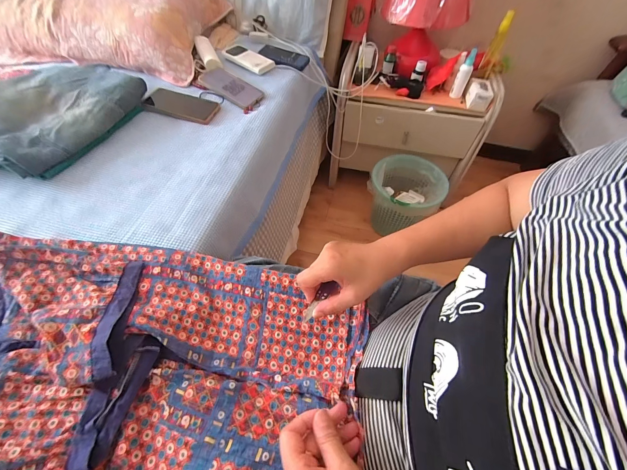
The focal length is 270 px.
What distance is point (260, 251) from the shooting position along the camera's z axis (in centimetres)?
65.8

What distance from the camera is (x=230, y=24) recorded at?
88.6cm

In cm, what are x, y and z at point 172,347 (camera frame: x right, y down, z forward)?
(-17.8, 14.2, 34.4)

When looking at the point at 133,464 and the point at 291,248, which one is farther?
the point at 291,248

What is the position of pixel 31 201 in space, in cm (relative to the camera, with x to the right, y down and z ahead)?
(-49.1, -5.8, 47.2)

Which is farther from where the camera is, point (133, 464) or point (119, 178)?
point (119, 178)

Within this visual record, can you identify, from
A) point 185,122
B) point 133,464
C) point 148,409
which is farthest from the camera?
point 185,122

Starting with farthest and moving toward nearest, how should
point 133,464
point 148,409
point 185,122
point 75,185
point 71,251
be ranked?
point 185,122
point 75,185
point 71,251
point 148,409
point 133,464

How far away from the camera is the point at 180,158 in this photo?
55.7 cm

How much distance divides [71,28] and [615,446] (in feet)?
3.757

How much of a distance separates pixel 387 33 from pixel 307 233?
33.77 inches

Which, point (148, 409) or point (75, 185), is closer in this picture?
point (148, 409)

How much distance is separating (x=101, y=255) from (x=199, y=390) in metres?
0.253

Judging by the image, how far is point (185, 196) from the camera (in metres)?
0.507

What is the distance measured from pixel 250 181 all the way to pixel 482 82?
0.796 metres

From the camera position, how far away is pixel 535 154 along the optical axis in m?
1.266

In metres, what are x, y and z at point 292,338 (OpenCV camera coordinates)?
(-0.029, 0.143, 0.373)

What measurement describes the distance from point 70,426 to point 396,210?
869 mm

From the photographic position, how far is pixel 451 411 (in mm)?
199

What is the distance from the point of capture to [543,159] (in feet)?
4.082

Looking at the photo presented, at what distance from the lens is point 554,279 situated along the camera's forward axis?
0.196 m

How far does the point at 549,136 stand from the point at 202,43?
1.472 m

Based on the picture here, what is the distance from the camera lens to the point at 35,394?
0.310m
